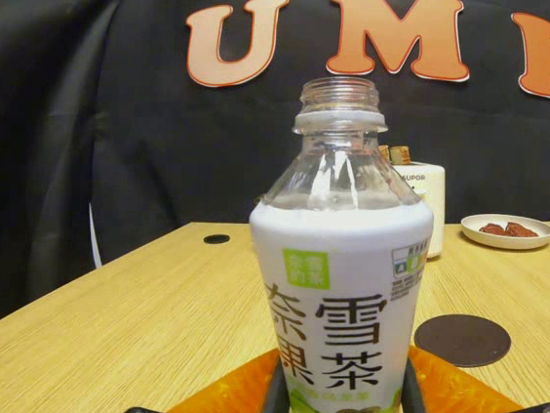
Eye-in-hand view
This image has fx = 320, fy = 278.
**Question:** how far is it the surface at [118, 236] to the surface at [501, 314]
(Unit: mm) No need to be exact. Number only.
**Answer:** 899

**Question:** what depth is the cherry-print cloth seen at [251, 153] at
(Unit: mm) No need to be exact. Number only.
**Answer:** No cherry-print cloth visible

**Question:** Identify whichever of the surface at [525, 249] and the surface at [314, 125] lies farther from the camera.
**Answer:** surface at [525, 249]

**Question:** Give a pixel on the wooden worktop, and its distance along the optical axis in mm.
**Answer:** [123, 329], 280 millimetres

**Question:** Find a dark round coaster and give the pixel.
**Answer:** [462, 340]

